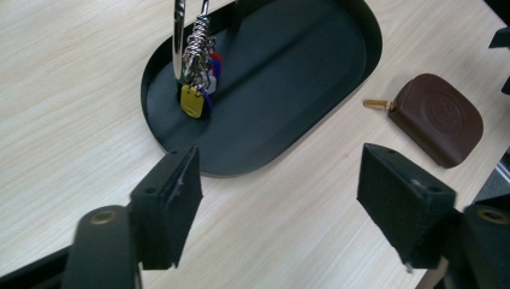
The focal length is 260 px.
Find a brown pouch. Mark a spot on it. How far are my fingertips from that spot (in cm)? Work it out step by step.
Where the fingertips would meet: at (277, 162), depth: about 11.4 cm
Brown pouch: at (432, 112), depth: about 30.6 cm
Forward = object depth - fingertip depth = 30.6 - 11.4 = 19.2 cm
Right of the fingertips: about 20.0 cm
Down from the fingertips: about -4.6 cm
Distance = sqrt(forward^2 + right^2 + down^2) = sqrt(19.2^2 + 20.0^2 + (-4.6)^2) = 28.1 cm
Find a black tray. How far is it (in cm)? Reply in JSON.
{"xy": [302, 52], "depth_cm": 31.1}
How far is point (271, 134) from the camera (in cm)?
27.7
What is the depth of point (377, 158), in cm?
8.9
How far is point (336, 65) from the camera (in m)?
0.32
